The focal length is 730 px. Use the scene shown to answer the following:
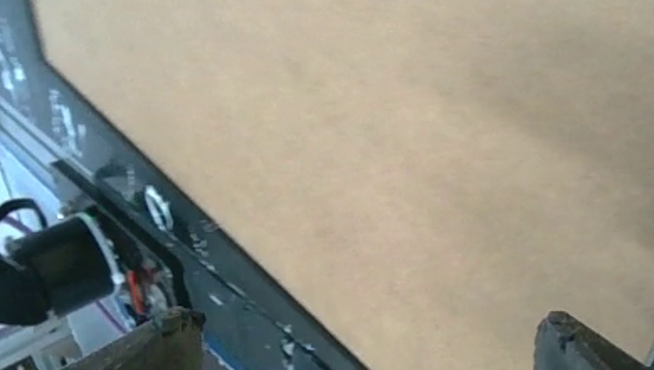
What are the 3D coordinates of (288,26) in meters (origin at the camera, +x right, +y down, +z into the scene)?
(-0.012, -0.053, 0.252)

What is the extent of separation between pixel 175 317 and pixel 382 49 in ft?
0.365

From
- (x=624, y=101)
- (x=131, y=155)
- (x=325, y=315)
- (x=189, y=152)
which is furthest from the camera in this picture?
(x=131, y=155)

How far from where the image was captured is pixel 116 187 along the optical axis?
0.505 m

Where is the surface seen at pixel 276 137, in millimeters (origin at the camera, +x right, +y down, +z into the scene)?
(-19, -18, 285)

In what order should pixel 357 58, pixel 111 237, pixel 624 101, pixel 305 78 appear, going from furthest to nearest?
pixel 111 237
pixel 305 78
pixel 357 58
pixel 624 101

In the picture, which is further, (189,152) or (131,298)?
(131,298)

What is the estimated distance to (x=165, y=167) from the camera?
1.286 feet

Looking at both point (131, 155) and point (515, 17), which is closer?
point (515, 17)

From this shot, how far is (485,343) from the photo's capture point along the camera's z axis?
0.744 feet

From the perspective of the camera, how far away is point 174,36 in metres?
0.324

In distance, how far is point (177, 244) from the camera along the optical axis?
1.487ft

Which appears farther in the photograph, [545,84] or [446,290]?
[446,290]

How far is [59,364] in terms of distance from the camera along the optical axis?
90.4 centimetres

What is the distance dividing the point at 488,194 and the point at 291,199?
0.359ft

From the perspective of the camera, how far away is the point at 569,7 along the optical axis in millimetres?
161

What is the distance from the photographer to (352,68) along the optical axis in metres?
0.232

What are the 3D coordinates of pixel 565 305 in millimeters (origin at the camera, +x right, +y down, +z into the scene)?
(65, 33, 192)

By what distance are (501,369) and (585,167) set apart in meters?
0.084

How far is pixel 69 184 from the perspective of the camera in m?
0.587

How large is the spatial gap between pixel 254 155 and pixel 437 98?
4.66 inches

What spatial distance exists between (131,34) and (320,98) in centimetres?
14.7

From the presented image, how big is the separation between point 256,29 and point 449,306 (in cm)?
12.0
